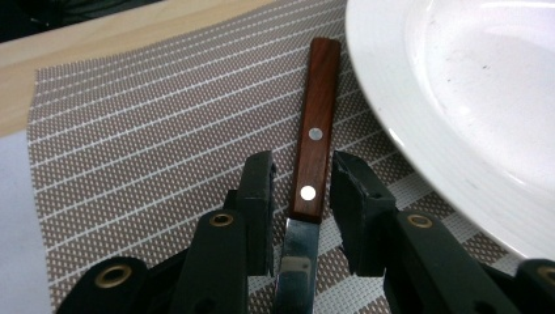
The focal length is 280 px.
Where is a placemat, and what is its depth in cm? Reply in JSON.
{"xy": [153, 117], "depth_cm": 13.4}
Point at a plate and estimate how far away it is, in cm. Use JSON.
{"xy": [453, 58], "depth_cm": 14.7}
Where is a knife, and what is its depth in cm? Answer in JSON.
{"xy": [295, 287], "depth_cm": 8.5}
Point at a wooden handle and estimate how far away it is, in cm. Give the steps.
Position in the image: (317, 119)
Endpoints: (300, 128), (330, 131)
Apparent size = √((330 - 300)² + (131 - 128)²) = 30 px
Actual size ≈ 1.3 cm
Distance = focal length · actual size / apparent size = 280 · 1.3 / 30 = 12.1 cm
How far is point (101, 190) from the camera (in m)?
0.117
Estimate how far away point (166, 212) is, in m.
0.114
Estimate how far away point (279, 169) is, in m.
0.124
